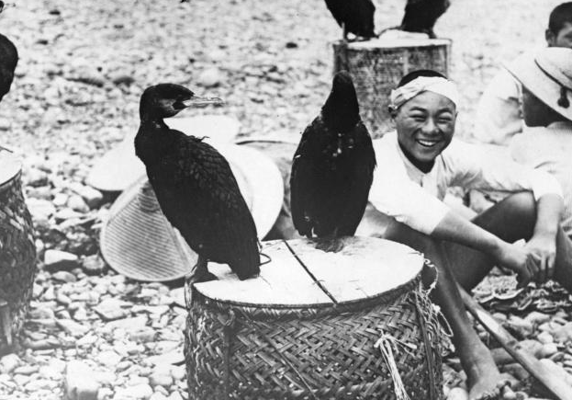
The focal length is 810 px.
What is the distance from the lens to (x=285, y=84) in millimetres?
6590

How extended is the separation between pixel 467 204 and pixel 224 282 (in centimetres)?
247

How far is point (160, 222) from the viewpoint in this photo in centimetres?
425

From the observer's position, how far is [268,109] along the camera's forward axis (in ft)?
20.3

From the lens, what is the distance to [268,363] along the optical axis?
7.34 feet

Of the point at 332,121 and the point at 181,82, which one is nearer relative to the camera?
the point at 332,121

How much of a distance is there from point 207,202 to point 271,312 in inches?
17.6

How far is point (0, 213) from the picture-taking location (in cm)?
321

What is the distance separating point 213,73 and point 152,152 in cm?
413

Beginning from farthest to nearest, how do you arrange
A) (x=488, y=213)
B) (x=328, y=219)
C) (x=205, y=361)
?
(x=488, y=213)
(x=328, y=219)
(x=205, y=361)

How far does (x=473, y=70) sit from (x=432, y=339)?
4873 mm

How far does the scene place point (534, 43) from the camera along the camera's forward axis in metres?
7.23

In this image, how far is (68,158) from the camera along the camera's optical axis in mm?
5179

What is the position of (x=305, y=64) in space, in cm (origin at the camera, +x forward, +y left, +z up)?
(697, -16, 116)

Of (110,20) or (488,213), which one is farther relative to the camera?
(110,20)

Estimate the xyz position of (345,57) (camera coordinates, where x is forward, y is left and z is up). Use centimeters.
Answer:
(500, -37, 87)

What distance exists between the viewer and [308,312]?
2.24 m

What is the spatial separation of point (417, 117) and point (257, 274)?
1.00 metres

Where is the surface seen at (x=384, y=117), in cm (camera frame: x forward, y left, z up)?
(508, -61, 52)

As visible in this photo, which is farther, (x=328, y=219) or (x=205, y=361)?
(x=328, y=219)

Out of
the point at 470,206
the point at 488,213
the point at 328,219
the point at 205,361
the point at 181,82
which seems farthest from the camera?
the point at 181,82

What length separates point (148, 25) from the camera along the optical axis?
738cm

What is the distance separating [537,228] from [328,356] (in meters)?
1.27
